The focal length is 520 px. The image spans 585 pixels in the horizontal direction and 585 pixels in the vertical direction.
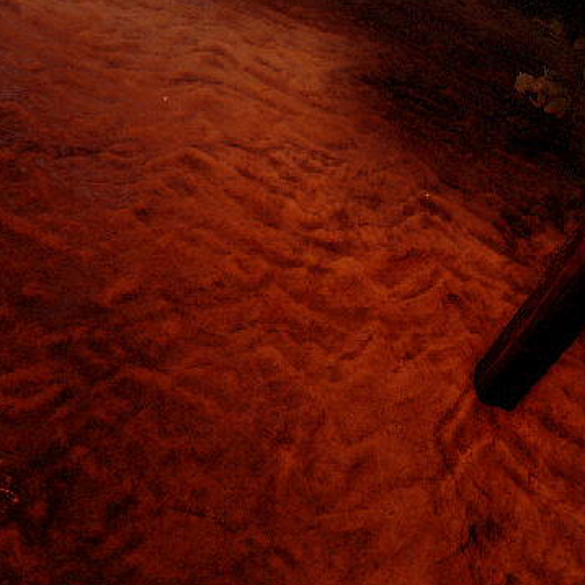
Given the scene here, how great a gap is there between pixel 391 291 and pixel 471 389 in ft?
1.94

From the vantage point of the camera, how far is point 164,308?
7.26ft

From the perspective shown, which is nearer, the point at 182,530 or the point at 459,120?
the point at 182,530

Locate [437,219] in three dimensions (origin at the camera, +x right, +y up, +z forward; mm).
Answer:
(852, 428, 2945)

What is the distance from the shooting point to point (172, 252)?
7.94 feet

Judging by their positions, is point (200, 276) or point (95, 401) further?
point (200, 276)

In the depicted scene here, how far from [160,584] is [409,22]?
531 cm

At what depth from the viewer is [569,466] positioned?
6.72 ft

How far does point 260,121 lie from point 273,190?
679 mm

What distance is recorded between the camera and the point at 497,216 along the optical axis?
10.1 ft

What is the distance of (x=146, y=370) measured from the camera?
1.99 metres

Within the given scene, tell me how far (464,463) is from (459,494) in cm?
12

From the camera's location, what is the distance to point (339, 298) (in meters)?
2.42

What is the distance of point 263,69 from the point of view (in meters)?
3.73

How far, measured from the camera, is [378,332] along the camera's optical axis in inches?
90.6

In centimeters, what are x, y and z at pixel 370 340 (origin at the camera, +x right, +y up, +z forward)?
(35, -20, 228)

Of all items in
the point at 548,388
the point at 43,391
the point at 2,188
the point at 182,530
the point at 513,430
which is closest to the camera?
the point at 182,530

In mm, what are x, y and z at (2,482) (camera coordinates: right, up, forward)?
(-841, -553, 1710)

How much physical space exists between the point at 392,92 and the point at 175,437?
317 cm

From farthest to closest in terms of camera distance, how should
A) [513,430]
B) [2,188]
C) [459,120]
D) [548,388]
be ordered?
1. [459,120]
2. [2,188]
3. [548,388]
4. [513,430]

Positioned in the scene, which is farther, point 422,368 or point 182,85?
point 182,85

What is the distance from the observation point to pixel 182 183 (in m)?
2.75

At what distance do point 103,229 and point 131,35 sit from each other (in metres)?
1.96
